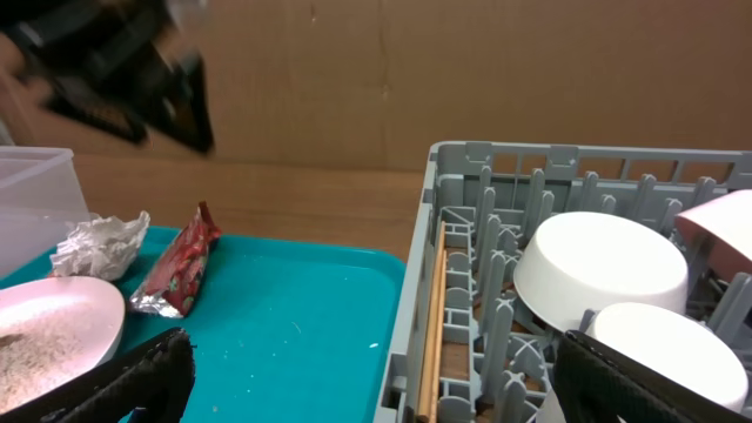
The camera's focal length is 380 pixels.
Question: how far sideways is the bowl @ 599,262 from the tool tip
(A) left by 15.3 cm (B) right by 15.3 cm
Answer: B

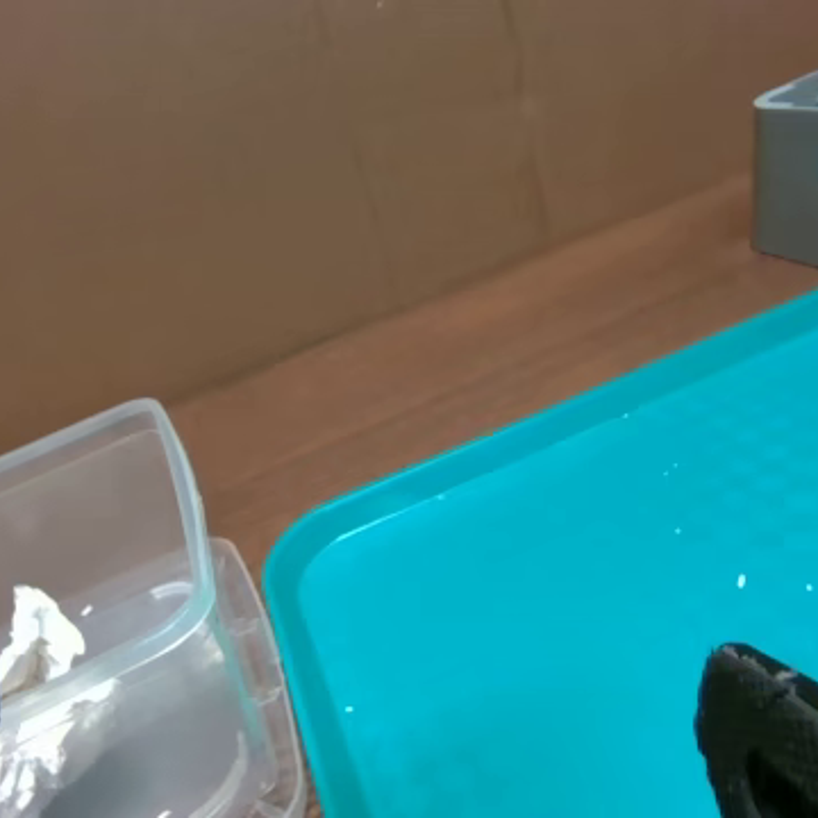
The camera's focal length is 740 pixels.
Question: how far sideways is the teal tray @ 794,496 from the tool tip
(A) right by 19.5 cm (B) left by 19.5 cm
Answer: A

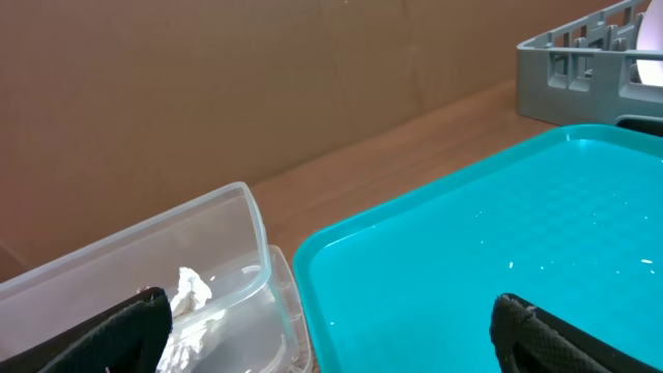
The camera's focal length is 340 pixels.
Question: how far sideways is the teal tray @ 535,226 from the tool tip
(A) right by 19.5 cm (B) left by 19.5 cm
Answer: A

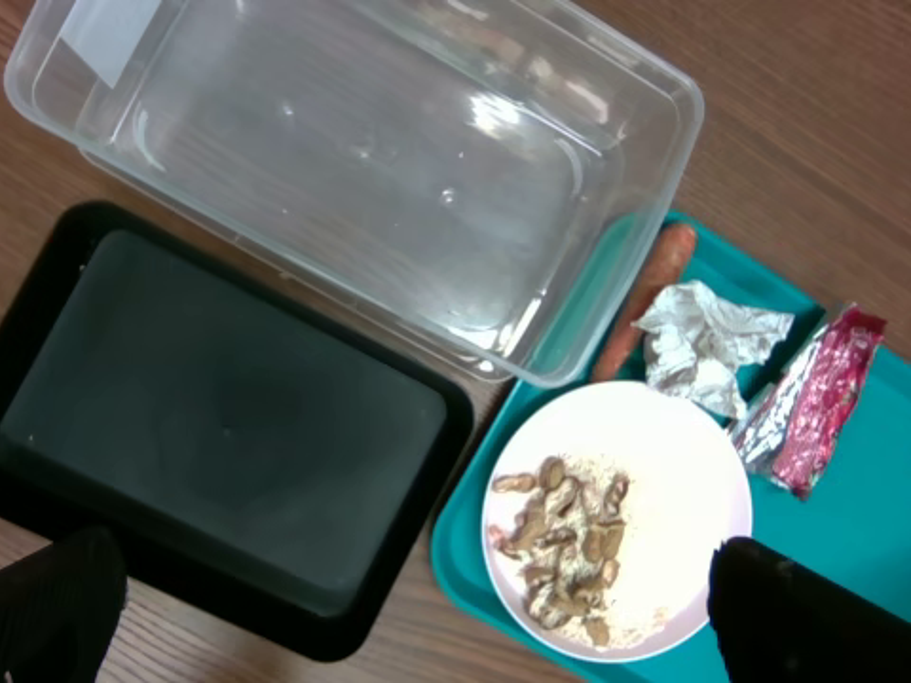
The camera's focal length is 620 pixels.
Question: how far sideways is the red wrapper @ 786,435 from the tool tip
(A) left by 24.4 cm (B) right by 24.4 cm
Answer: B

